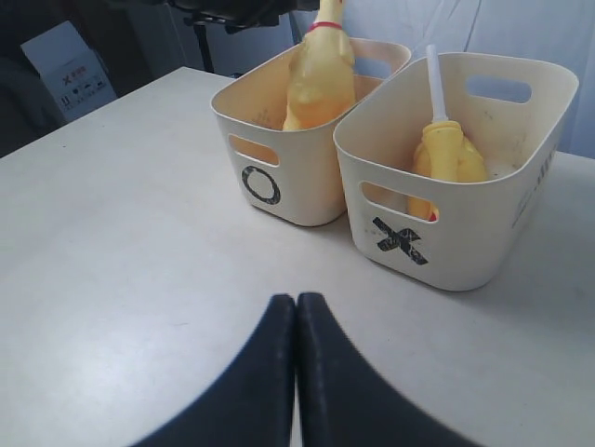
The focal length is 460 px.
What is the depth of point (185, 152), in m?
0.753
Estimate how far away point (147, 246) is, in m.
0.578
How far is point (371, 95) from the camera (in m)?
0.497
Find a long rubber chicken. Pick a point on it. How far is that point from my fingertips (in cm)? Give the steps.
Where the fingertips would meet: at (294, 326), depth ≈ 12.0 cm
Long rubber chicken: at (321, 90), depth ≈ 51.4 cm
Forward = object depth - fingertip depth = 51.4 - 12.0 = 39.4 cm
Right of the fingertips ≈ 2.8 cm
Down from the fingertips ≈ -15.9 cm
Total distance = √(forward² + right² + down²) = √(39.4² + 2.8² + (-15.9)²) = 42.6 cm
